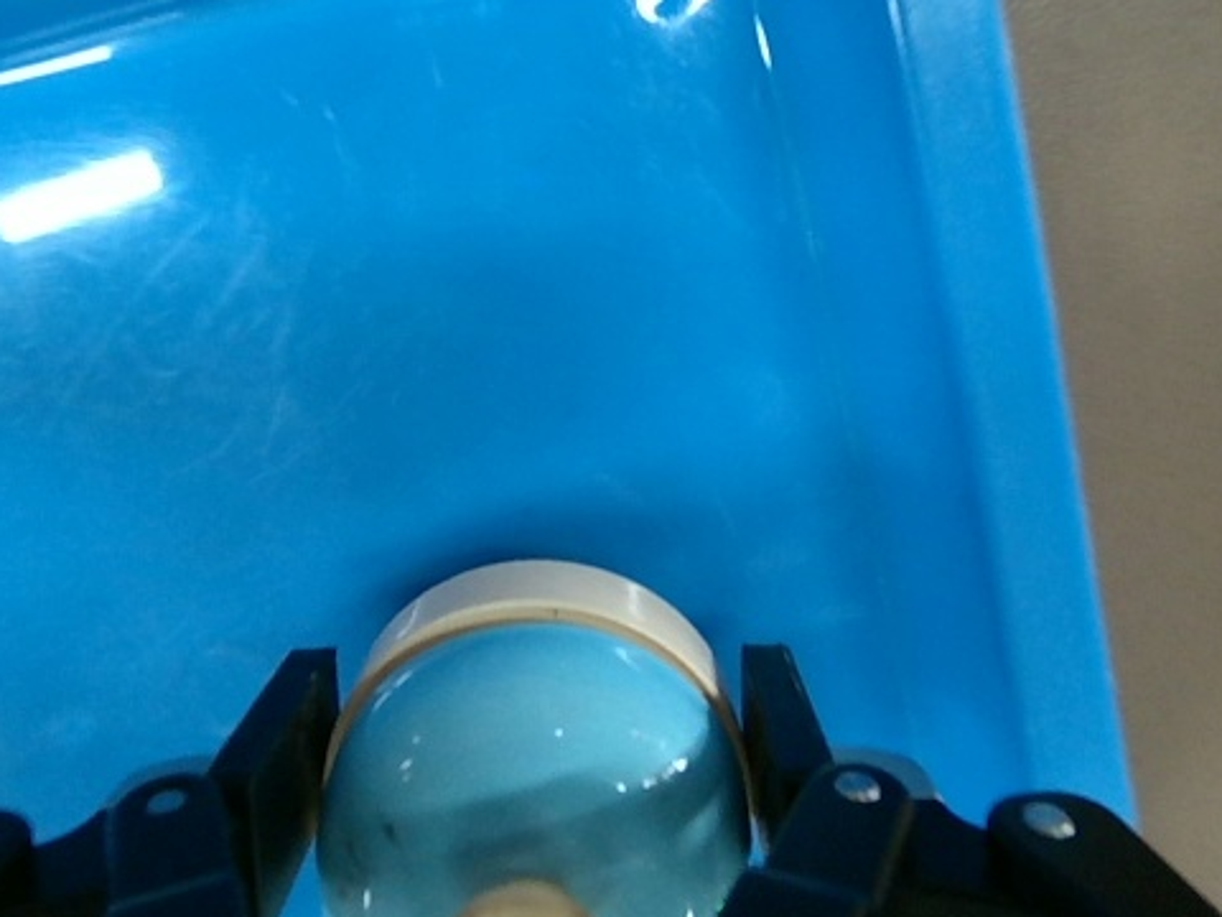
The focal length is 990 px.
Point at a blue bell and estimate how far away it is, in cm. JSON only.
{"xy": [540, 796], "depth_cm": 11.8}
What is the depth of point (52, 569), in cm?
16.8
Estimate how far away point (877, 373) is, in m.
0.154
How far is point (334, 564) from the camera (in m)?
0.170
